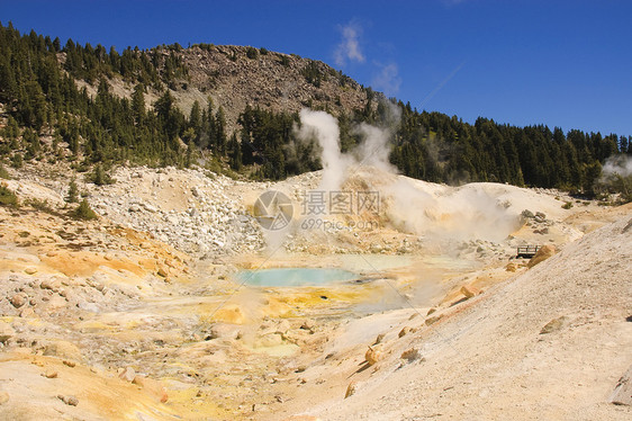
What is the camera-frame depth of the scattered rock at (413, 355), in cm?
673.0
